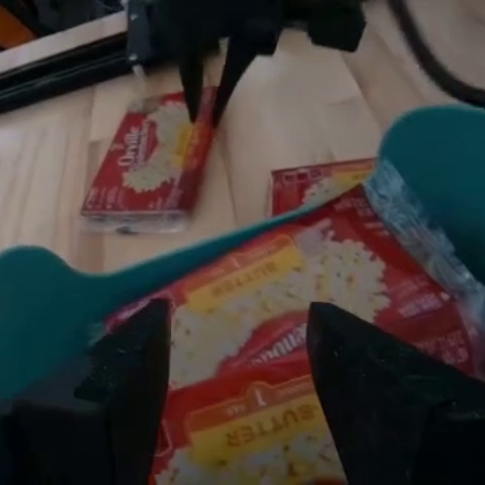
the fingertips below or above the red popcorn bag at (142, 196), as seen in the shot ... below
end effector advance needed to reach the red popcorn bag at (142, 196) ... 27 cm
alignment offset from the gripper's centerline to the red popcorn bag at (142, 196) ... left: 7 cm / down: 3 cm
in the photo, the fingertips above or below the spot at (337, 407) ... above
